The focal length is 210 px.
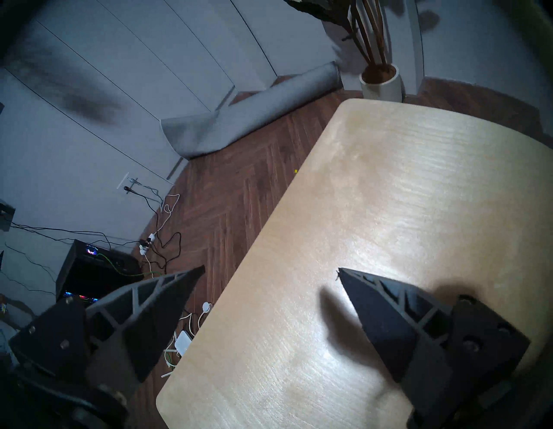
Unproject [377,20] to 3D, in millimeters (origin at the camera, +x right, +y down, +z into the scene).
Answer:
(516, -933, 823)

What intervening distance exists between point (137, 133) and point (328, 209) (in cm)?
197.0

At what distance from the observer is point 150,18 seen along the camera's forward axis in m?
1.323

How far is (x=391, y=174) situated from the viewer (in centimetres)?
24.5

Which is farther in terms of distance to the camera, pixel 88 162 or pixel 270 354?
pixel 88 162

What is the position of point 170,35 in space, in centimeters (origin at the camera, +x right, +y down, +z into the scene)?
(-85.6, -150.7, 150.7)

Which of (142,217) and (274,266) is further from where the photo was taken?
(142,217)

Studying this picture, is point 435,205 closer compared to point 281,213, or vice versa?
point 435,205

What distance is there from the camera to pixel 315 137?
1.348 m

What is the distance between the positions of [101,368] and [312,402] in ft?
0.723

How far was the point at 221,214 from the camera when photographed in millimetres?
1484

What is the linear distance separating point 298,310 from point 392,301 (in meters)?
0.188

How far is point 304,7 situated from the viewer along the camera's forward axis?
2.520 feet

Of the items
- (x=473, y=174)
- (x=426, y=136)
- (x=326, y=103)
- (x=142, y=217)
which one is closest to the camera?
(x=473, y=174)

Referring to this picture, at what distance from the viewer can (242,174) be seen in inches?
61.13

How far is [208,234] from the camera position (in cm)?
147.1

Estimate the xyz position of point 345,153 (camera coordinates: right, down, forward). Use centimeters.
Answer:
(10.4, -8.5, 29.1)

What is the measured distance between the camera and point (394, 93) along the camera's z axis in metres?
1.041

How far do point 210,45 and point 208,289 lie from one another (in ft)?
6.695

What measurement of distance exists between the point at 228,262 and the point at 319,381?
1.134 m

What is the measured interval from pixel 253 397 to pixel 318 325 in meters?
0.119

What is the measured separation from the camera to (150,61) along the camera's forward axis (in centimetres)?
149.5

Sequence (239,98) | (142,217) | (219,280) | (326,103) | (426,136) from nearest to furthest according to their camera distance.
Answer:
(426,136) < (219,280) < (326,103) < (142,217) < (239,98)
